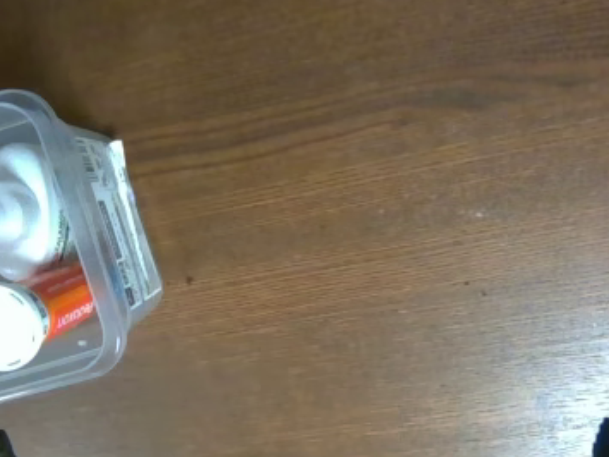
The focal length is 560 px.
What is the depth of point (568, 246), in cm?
31.7
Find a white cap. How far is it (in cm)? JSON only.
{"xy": [0, 316], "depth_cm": 20.8}
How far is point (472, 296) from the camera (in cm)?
32.7
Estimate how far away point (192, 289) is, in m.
0.346
